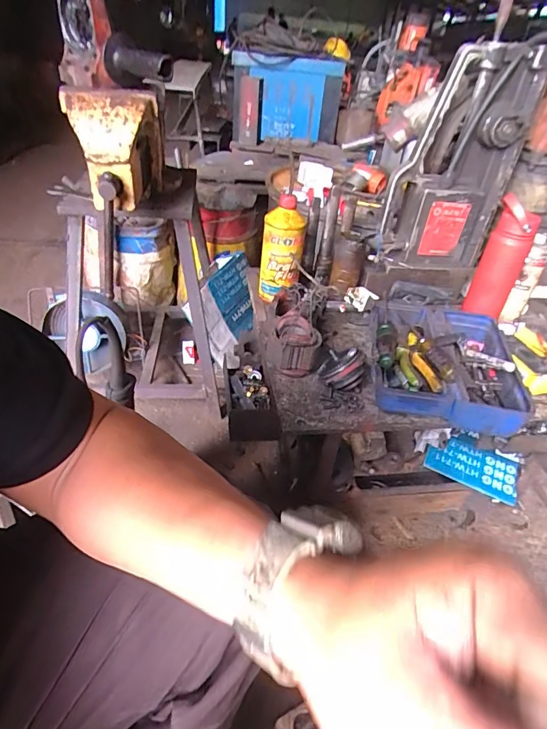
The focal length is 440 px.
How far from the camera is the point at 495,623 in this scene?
133mm

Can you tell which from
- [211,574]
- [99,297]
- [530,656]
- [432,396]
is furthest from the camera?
[99,297]

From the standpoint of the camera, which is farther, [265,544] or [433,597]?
[265,544]

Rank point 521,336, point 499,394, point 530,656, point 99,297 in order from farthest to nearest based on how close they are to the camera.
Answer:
point 99,297 > point 521,336 > point 499,394 > point 530,656

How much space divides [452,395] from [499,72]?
670mm

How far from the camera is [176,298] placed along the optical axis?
1.42m

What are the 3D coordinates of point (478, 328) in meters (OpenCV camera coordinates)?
(0.409, -0.071, 0.883)

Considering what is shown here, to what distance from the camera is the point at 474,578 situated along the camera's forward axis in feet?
0.46

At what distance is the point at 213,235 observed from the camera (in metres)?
1.20

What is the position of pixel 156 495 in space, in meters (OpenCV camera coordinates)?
(-0.070, 0.078, 0.260)

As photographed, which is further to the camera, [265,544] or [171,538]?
[171,538]

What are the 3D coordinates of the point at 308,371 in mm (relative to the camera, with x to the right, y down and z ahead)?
(62, 12, 776)

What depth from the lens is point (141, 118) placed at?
664 millimetres

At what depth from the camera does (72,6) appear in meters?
0.67

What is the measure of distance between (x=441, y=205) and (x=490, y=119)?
0.603 feet

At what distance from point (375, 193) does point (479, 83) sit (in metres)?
0.42

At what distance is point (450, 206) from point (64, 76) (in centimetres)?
75.0

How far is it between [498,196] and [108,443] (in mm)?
961

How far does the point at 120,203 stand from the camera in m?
0.73

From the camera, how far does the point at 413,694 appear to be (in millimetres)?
127

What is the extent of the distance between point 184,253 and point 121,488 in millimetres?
703

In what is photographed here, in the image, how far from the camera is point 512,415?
0.66 metres

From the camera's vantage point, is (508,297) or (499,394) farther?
(508,297)
